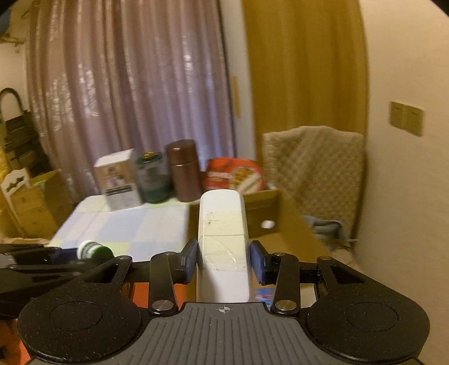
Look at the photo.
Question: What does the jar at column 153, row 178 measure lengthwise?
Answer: 178 mm

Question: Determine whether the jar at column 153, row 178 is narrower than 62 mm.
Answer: no

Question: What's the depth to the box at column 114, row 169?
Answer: 638 mm

